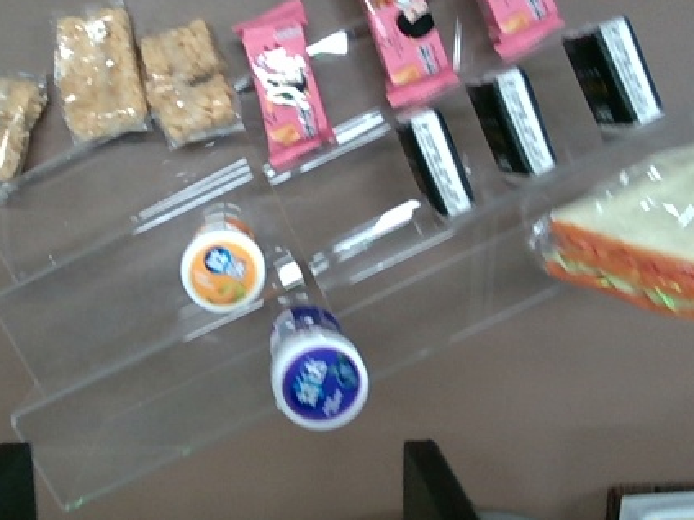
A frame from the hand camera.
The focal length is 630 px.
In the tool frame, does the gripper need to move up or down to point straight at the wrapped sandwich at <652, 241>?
up
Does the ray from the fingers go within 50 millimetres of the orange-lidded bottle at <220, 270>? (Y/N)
Y
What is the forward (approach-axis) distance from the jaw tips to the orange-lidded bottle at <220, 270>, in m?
0.256
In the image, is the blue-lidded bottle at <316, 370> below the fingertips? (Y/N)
N
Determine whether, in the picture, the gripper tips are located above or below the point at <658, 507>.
above
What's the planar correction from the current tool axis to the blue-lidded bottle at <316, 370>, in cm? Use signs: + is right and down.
[+3.8, +5.1]
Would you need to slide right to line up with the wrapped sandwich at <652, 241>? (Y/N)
Y
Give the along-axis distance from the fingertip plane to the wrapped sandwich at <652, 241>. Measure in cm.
21.2
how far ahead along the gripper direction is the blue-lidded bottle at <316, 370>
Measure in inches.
7.8
